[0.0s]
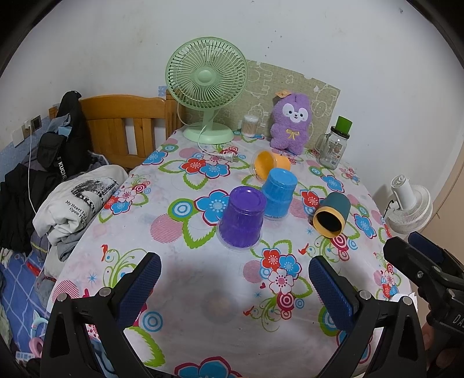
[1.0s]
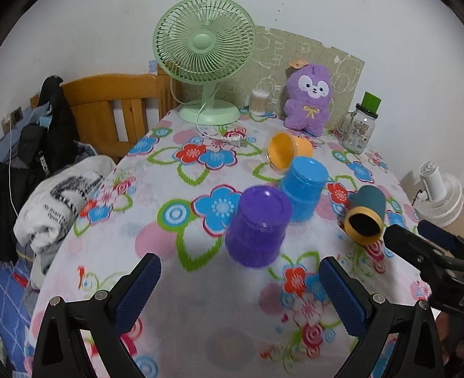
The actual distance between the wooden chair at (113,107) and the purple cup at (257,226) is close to 767 mm.
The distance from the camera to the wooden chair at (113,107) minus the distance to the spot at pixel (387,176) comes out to 189 mm.
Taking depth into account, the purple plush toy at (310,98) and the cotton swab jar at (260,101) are 149 mm apart.
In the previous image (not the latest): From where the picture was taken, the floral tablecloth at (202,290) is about 217 mm away.
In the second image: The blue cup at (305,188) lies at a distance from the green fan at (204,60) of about 322 mm.
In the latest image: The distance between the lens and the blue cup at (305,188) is 225 mm.
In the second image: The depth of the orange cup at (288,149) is 338 mm.
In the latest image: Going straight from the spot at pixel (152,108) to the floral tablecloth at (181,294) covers 643 mm.
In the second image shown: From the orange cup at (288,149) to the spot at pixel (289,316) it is 275 mm.
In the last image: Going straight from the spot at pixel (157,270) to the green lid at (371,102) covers 581 mm.
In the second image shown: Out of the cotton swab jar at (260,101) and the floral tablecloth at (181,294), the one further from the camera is the cotton swab jar.
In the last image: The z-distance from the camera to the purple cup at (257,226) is 166 mm.
